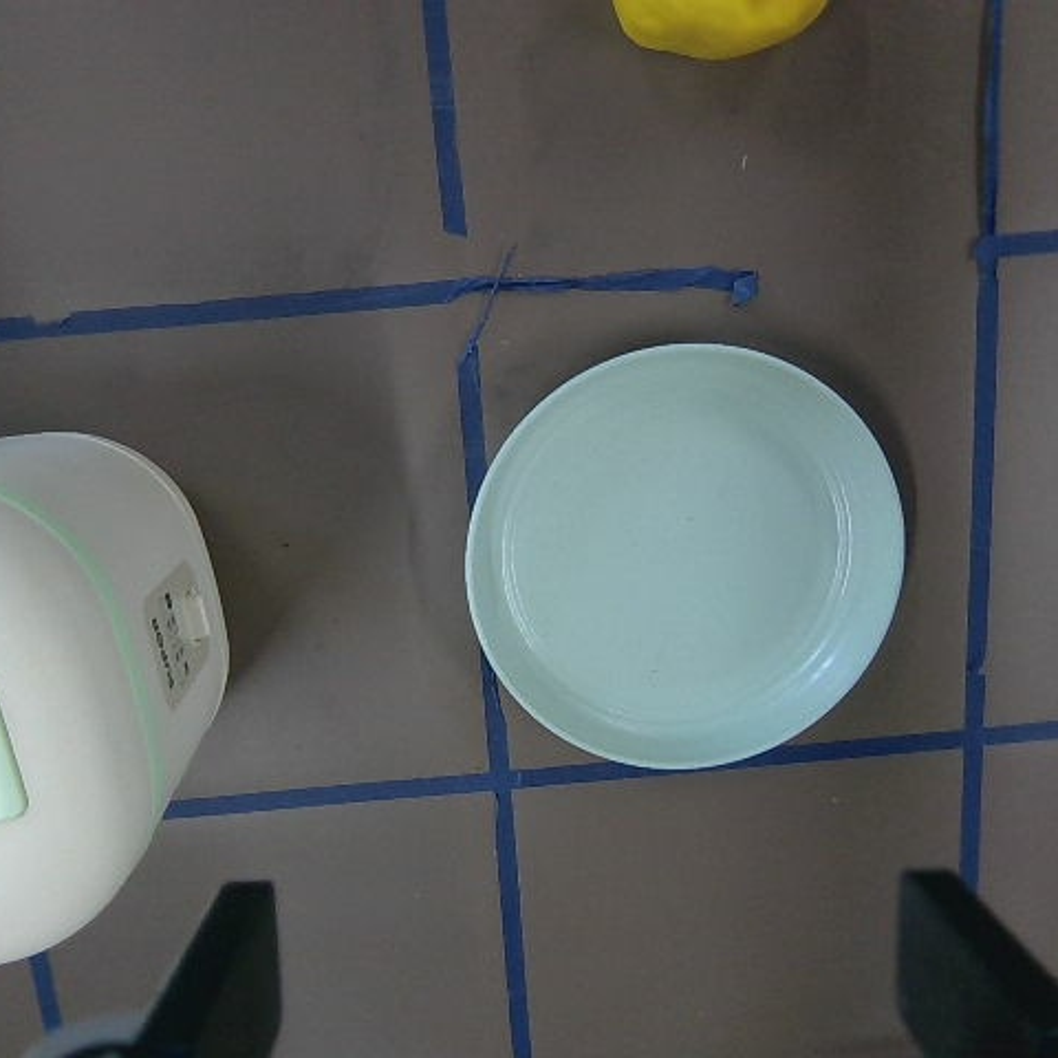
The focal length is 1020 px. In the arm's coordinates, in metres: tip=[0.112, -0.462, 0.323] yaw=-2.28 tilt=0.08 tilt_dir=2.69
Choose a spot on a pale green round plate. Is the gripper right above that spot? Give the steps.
Pale green round plate: at (684, 545)
Going straight down, the gripper lands at: (519, 542)
Offset right in the image ≈ 0.078 m
Offset up in the image ≈ -0.005 m
Image right, in the arm's axes = (cos(yaw), sin(yaw)) = (cos(-2.28), sin(-2.28)) = (-0.651, -0.759)
Image up, in the arm's axes = (-sin(yaw), cos(yaw)) = (0.759, -0.651)
Move = offset right * image right + offset up * image up = 0.078 * (-0.651, -0.759) + (-0.005) * (0.759, -0.651) = (-0.055, -0.056) m
New position = tip + move = (0.112, -0.462) + (-0.055, -0.056) = (0.057, -0.518) m
Distance to move = sqrt((-0.055)^2 + (-0.056)^2) = 0.078 m
Lined up (within 0.02 m)? 0.078 >= 0.02, so no
